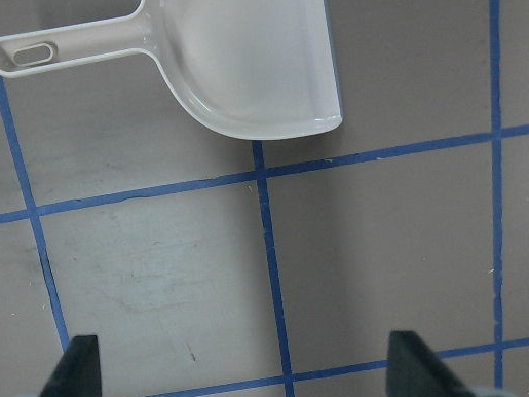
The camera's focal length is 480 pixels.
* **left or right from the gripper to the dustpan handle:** left
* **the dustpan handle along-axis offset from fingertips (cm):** 24.7
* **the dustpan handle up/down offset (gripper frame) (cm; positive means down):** -12.3
